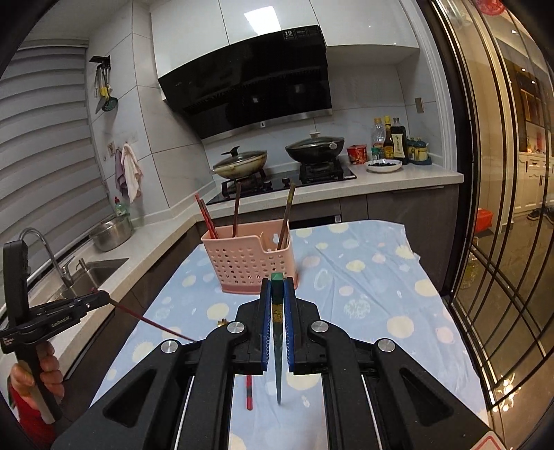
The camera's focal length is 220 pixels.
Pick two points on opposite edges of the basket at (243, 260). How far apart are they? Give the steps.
True size ≈ 15.9 cm
Edge pixels: (244, 223), (255, 293)
Size in the image = sqrt((255 - 244)^2 + (293 - 223)^2) = 71 px
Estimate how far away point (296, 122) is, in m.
1.259
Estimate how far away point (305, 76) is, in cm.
91.7
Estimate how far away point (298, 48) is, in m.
0.738
